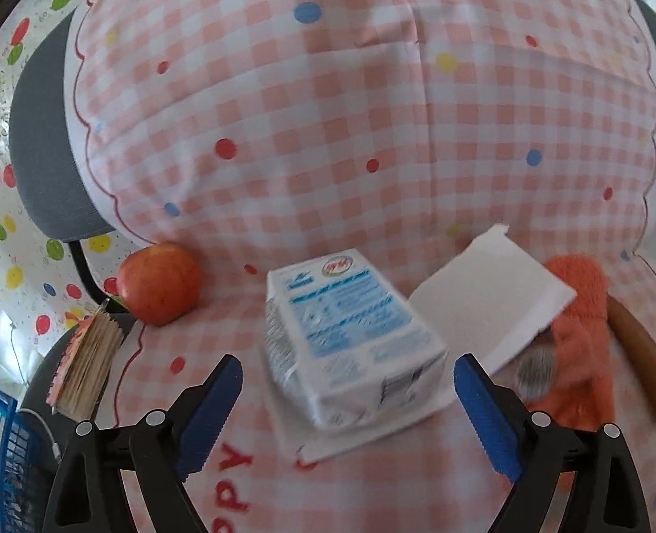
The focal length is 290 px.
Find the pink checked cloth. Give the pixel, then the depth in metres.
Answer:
[344,150], 0.170 metres

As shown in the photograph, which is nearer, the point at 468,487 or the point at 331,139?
the point at 468,487

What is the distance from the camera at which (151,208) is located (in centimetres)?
20.3

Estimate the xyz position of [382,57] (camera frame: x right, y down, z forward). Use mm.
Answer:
(29, -123, 133)

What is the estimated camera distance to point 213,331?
20.8 centimetres

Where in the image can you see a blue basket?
[0, 467]

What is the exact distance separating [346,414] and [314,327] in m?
0.04

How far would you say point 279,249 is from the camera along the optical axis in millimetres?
220

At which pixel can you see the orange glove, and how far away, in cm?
(577, 327), 10.9 cm

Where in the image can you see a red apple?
(160,283)

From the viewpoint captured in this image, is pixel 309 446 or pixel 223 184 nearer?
pixel 309 446

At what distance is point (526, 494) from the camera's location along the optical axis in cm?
3.6

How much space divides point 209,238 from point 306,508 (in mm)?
206

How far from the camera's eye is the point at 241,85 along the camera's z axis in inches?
5.49

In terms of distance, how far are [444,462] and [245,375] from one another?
0.424ft

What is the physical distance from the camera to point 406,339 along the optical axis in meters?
0.12

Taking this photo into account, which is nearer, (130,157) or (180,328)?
(130,157)

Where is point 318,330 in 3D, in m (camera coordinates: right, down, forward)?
(-0.005, 0.031, 0.139)

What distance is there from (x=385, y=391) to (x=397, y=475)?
0.05 m

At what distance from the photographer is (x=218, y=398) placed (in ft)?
0.29

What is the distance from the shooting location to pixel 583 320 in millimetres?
129
